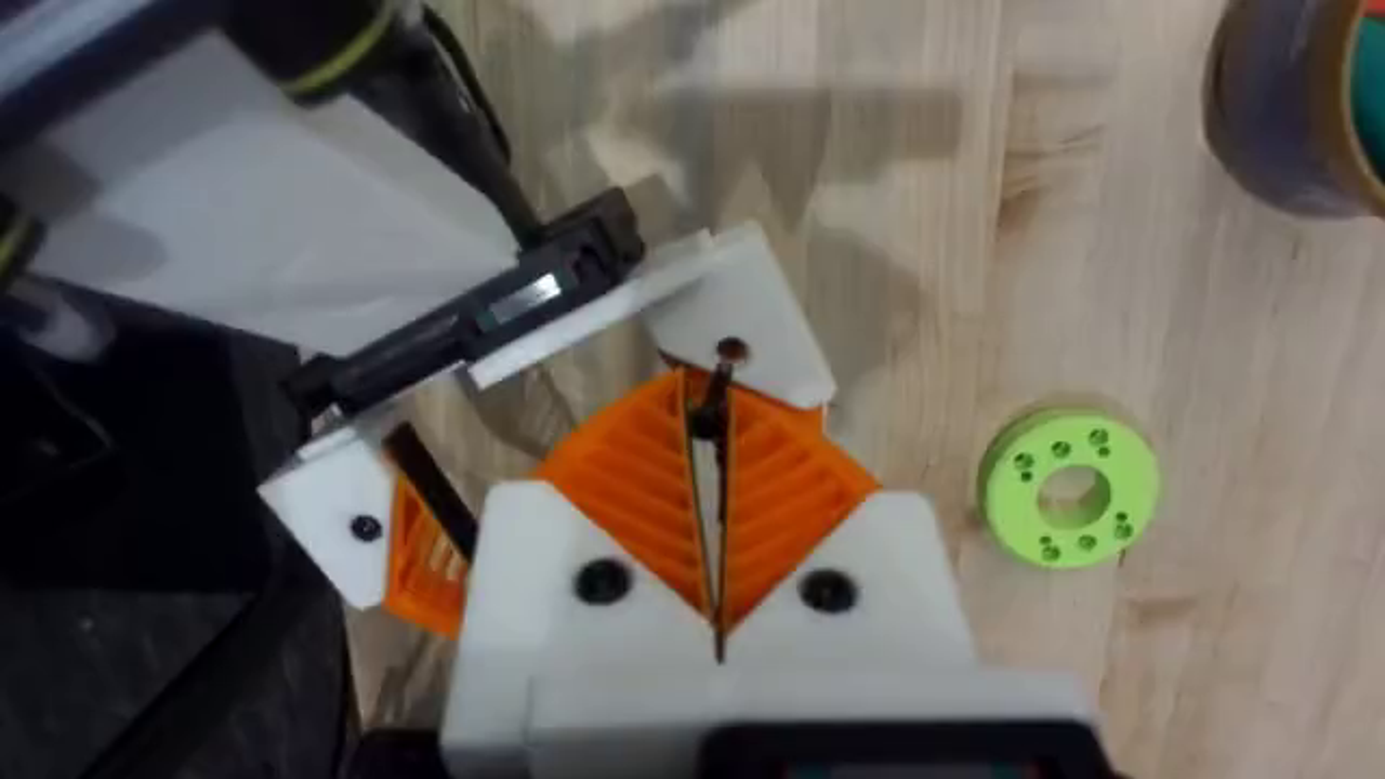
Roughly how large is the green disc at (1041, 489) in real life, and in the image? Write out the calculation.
Physical span ≈ 8.9 cm
Endpoints: (979, 489), (1156, 489)
Apparent span = 1156 − 979 = 177 px
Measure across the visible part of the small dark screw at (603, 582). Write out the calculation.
Physical span ≈ 1.0 cm
Endpoints: (574, 582), (630, 582)
Apparent span = 630 − 574 = 56 px
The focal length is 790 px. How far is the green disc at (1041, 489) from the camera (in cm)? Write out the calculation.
Distance from the camera = focal length × physical span / apparent span = 790 × 8.9 / 177 = 39.7 cm
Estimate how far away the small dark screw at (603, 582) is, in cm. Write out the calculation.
Distance from the camera = focal length × physical span / apparent span = 790 × 1.0 / 56 = 14.1 cm
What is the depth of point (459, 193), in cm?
18.7
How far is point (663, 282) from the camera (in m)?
0.205
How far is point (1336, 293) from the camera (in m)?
0.393
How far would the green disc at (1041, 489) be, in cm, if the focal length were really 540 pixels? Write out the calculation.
Distance from the camera = focal length × physical span / apparent span = 540 × 8.9 / 177 = 27.2 cm
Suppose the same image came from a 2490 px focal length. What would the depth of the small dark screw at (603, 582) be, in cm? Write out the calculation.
Distance from the camera = focal length × physical span / apparent span = 2490 × 1.0 / 56 = 44.5 cm
